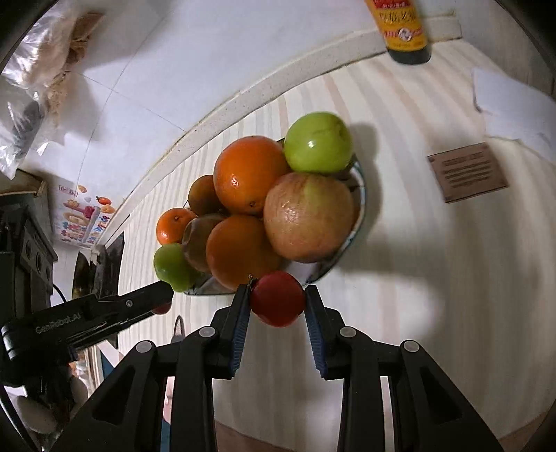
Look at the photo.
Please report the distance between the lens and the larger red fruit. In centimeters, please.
About 10.7 cm.
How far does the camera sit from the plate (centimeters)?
Roughly 15.1 cm from the viewpoint.
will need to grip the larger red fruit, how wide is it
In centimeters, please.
It's about 3.0 cm across.
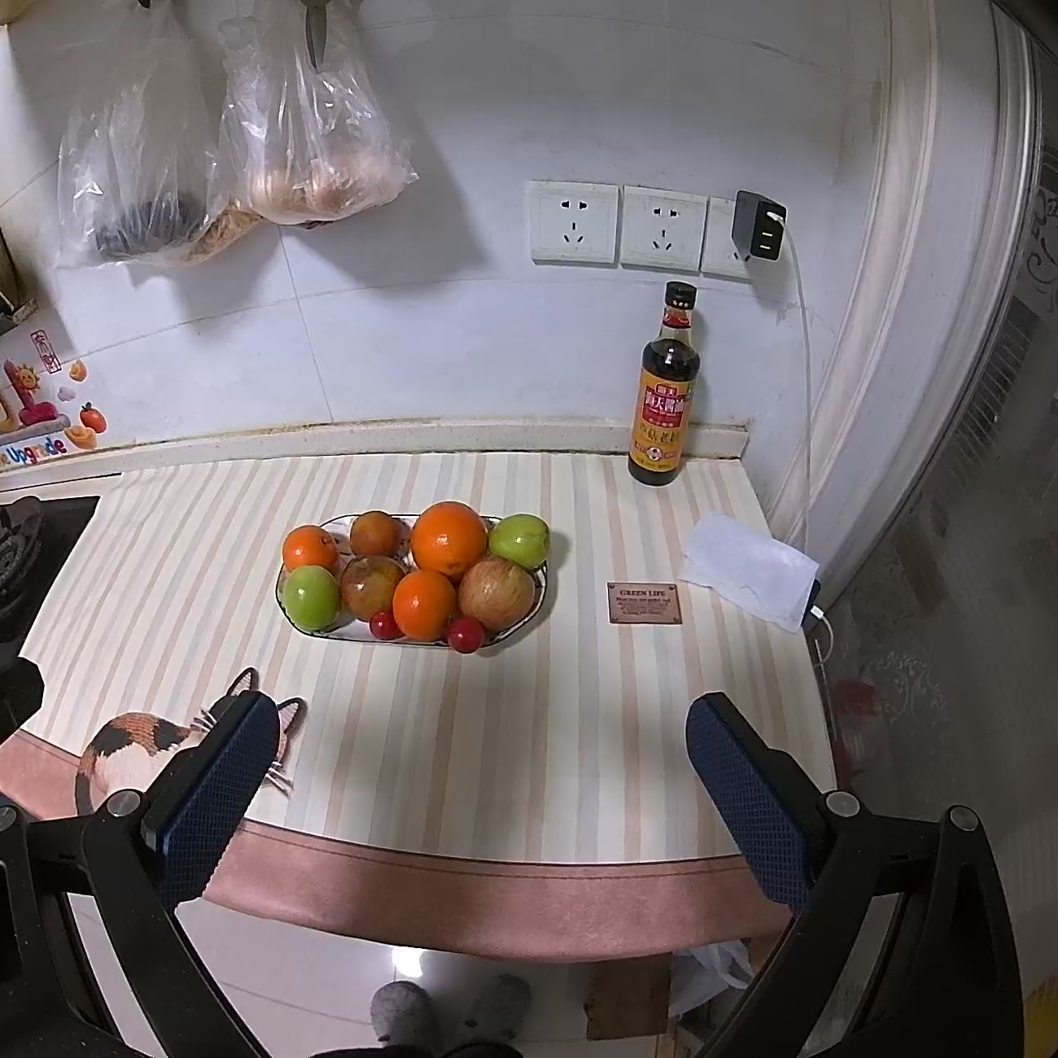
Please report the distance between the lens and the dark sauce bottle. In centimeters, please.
About 48.1 cm.
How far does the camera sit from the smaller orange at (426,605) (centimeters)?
Roughly 42.2 cm from the viewpoint.
